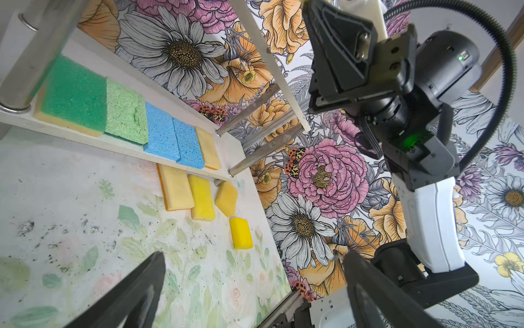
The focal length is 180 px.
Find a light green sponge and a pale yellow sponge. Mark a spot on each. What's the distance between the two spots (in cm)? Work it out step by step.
Light green sponge: at (126, 103), depth ≈ 34.6 cm
Pale yellow sponge: at (177, 194), depth ≈ 43.2 cm
Offset in the image plane ≈ 18.5 cm
Depth offset = 43.2 − 34.6 = 8.6 cm
Total distance = √(offset in the image plane² + depth offset²) = √(18.5² + 8.6²) = 20.4 cm
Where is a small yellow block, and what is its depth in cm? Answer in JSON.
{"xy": [243, 240], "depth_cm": 56.3}
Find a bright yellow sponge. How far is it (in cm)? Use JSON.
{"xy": [228, 193], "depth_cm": 61.7}
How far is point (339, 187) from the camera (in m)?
0.821
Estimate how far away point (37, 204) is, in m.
0.244
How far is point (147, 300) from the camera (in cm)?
8.2
